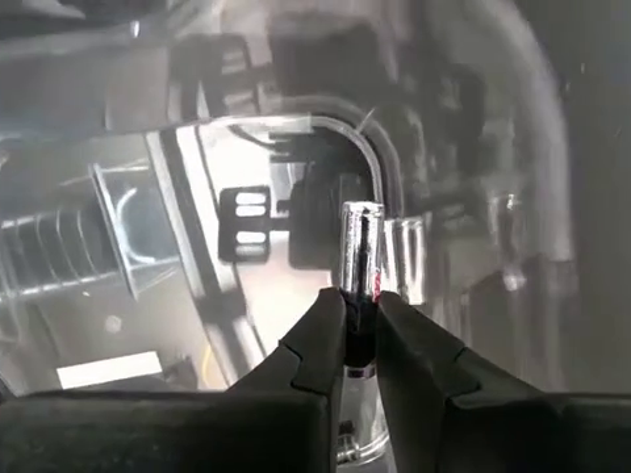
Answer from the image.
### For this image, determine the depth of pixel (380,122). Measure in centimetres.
~15.6 centimetres

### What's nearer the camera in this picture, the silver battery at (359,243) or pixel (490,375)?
pixel (490,375)

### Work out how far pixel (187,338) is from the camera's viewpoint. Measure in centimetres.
~17.0 centimetres

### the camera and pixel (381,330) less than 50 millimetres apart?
no

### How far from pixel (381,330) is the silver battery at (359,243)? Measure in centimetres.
~2.0 centimetres

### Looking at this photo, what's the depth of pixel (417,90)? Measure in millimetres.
~155 millimetres

